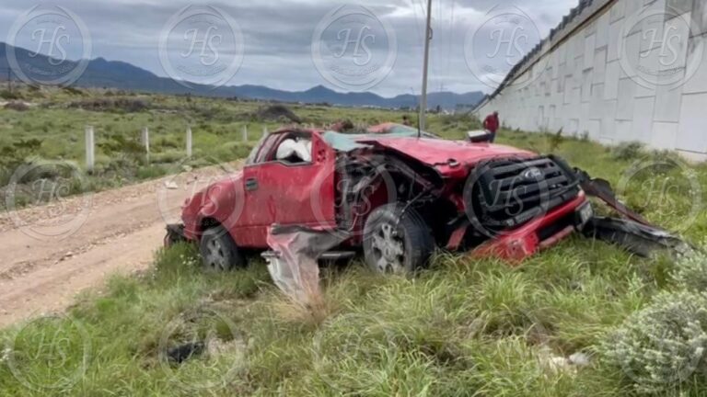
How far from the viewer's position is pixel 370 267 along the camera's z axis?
487cm

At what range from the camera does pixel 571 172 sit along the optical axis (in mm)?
5270

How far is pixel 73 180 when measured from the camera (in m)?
13.6

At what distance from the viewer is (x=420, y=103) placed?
19.5 m

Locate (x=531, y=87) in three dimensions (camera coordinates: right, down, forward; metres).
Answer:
(11.15, -6.94, 35.81)

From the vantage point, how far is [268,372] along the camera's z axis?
11.3 feet

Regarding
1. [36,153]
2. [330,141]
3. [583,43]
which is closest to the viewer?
[330,141]

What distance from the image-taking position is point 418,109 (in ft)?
68.0

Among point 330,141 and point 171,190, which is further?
point 171,190

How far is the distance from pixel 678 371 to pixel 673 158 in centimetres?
916

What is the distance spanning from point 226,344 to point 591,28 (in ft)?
65.3

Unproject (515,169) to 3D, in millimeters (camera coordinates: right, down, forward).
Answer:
(1348, -242, 4773)

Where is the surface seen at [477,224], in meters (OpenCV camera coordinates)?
(0.98, 0.21, 4.55)

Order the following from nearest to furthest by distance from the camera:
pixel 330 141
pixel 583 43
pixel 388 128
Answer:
1. pixel 330 141
2. pixel 388 128
3. pixel 583 43

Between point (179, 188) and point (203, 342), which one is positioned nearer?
point (203, 342)

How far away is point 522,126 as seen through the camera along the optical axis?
131ft

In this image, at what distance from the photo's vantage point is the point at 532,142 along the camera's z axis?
20.5 m

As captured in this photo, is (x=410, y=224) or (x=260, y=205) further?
(x=260, y=205)

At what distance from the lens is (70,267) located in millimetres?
7746

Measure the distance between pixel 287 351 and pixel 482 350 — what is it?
1.19m

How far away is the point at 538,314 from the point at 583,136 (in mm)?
18617

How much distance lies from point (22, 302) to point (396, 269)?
175 inches

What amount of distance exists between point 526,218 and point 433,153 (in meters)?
0.94
